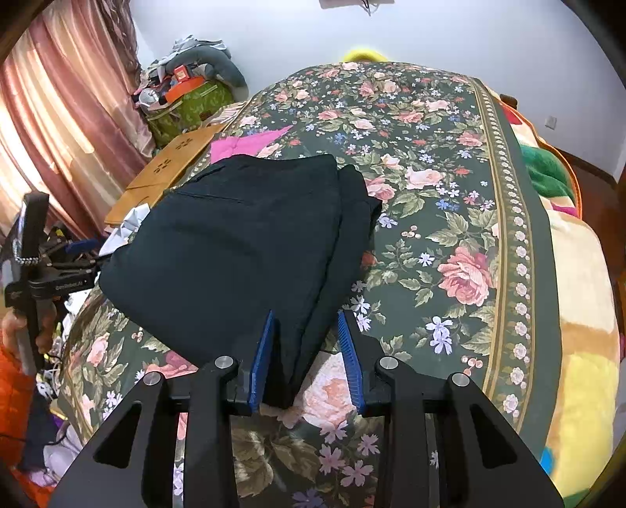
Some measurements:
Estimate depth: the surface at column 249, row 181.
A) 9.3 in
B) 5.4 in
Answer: A)
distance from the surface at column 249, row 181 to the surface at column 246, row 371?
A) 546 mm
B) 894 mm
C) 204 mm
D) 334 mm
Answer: C)
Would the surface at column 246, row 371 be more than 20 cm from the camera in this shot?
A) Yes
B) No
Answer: B)
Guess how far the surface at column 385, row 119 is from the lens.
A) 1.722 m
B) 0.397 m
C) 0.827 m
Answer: B)
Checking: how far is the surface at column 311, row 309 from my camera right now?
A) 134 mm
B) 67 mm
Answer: A)
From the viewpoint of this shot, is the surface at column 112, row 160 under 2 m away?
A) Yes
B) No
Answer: A)
